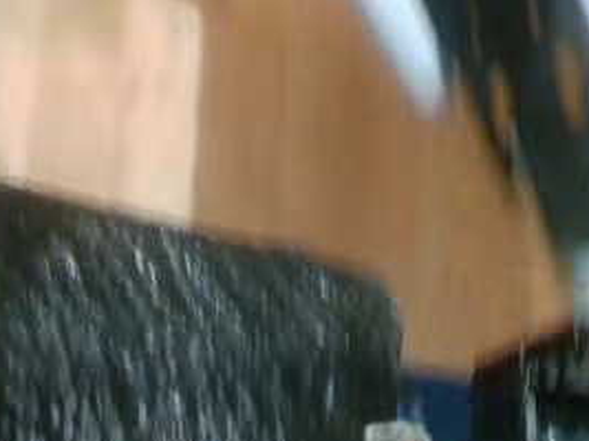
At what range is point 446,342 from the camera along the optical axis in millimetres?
1875

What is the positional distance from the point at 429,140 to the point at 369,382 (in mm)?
1388

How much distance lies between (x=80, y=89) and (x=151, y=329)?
0.199m

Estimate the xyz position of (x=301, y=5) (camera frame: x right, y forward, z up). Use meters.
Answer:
(0.011, 1.948, 0.306)

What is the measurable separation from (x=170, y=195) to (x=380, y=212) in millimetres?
1169

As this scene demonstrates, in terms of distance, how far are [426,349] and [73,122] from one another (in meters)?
1.189

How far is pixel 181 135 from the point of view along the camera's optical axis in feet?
2.500

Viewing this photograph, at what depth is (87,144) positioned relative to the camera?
72.7cm

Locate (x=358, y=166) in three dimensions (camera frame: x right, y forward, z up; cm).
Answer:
(9.0, 190.2, 7.7)

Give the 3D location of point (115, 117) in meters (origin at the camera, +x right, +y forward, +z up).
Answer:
(-0.095, 0.743, 0.055)

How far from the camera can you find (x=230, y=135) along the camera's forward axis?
5.926ft

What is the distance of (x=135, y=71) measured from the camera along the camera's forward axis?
762 mm

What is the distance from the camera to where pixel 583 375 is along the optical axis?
67.4 cm

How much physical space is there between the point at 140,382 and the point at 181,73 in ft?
0.831

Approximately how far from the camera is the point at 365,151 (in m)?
1.919

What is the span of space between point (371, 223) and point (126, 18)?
113.5 centimetres

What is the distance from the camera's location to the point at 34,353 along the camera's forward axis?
1.820 ft

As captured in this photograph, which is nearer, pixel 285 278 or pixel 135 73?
pixel 285 278

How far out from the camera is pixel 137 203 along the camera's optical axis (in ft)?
2.395
